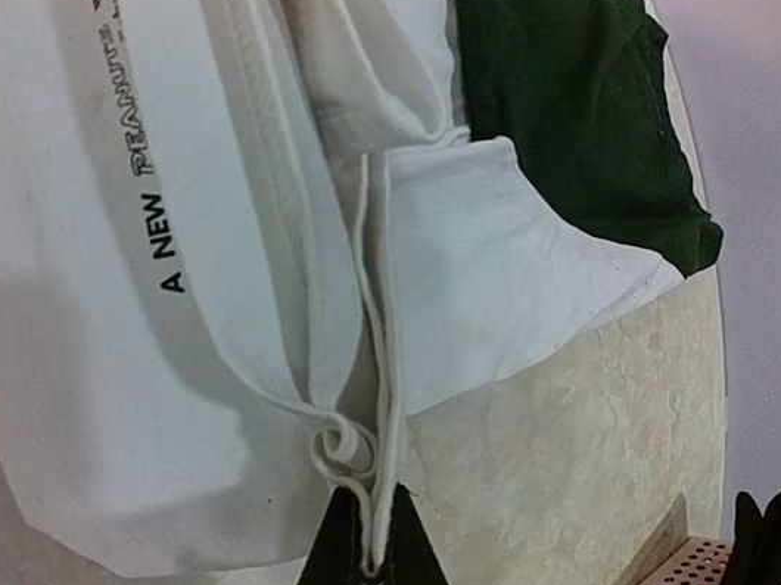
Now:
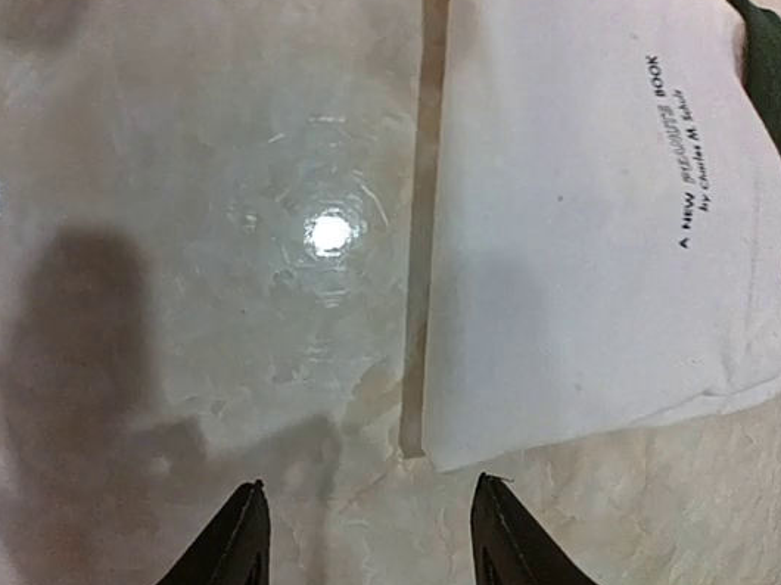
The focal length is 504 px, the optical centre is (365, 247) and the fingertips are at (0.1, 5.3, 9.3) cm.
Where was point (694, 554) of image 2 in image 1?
[533, 517]
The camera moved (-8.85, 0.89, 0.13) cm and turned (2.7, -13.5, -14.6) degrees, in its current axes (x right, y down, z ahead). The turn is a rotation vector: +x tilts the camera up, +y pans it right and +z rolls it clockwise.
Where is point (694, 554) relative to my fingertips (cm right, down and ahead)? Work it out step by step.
In image 1: (533, 517)
Lens distortion: too large to triangulate
Depth ≈ 21.5 cm
Right of the camera ≈ 19.6 cm
Down from the camera ≈ 18.3 cm
Offset = (right, down, depth) − fingertips = (19.6, 18.3, 21.5) − (0.1, 5.3, 9.3) = (19.5, 13.0, 12.2) cm
Between the fingers? no
